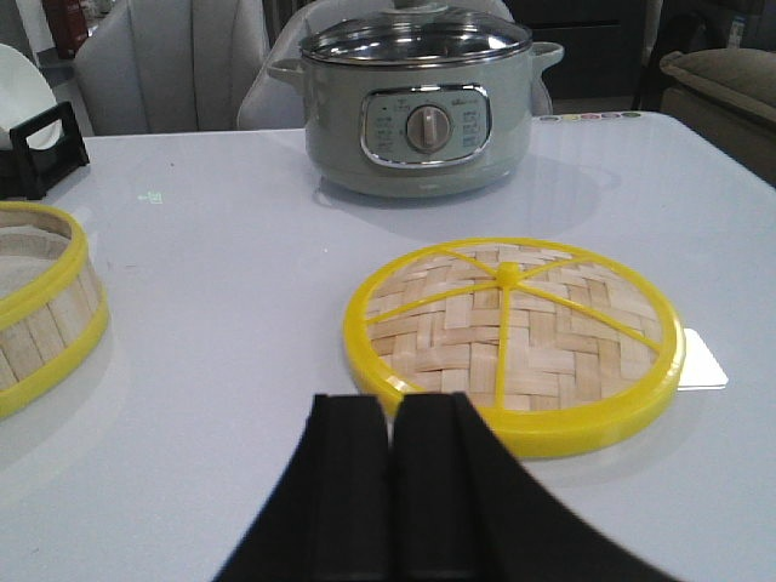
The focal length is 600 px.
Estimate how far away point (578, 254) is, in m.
0.46
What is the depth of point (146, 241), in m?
0.56
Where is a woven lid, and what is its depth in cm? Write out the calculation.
Position in the image: (559, 340)
Opposite edges: (359, 288), (672, 393)
Apparent span = sqrt((672 - 359)**2 + (393 - 288)**2) = 330 px
True span ~ 20.9 cm
Depth = focal length * true span / apparent span = 600 * 20.9 / 330 = 38.0 cm
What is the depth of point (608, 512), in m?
0.29
